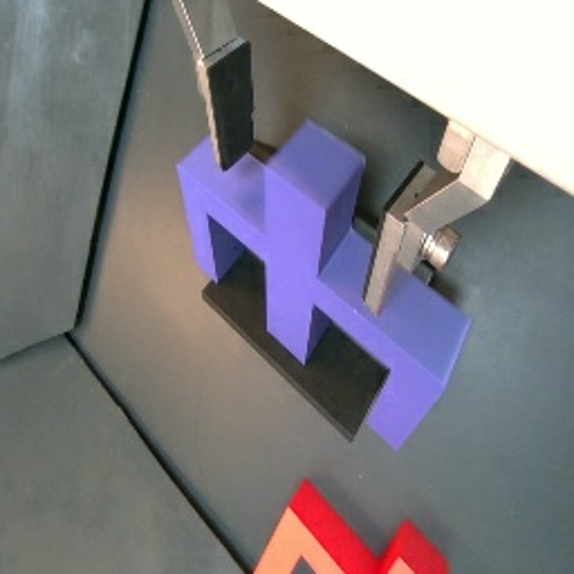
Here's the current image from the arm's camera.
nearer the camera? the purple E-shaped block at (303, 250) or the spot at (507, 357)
The purple E-shaped block at (303, 250).
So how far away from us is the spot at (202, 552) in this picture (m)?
0.287m.
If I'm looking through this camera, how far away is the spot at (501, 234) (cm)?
18.7cm.
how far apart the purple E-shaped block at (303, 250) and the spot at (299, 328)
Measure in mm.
49mm.
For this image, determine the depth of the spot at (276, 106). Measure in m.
0.240m.
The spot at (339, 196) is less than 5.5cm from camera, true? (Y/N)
N.
